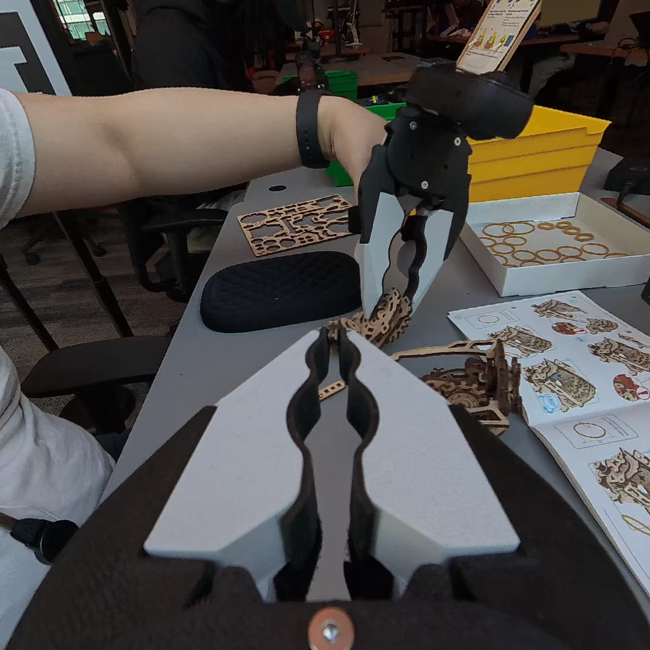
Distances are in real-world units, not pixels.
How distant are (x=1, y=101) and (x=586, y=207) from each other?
633 millimetres

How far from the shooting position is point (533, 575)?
0.055m

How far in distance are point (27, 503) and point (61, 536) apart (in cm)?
3.7

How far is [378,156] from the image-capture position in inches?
12.07

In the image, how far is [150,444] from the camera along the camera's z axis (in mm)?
294

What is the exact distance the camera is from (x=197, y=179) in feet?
1.334

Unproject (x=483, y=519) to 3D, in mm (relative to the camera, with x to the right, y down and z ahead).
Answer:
(28, 35, 64)

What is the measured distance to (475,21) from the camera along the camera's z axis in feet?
15.094

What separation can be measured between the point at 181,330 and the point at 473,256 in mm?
349

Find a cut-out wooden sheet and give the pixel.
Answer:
(296, 222)

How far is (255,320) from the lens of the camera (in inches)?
15.65

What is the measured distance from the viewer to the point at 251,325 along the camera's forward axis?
15.71 inches

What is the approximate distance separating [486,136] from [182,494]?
26.0cm

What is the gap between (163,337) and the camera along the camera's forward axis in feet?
1.908

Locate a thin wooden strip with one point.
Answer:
(332, 333)

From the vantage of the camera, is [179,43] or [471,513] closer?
[471,513]

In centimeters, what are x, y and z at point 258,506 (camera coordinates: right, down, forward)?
(-1.2, 3.4, 6.8)
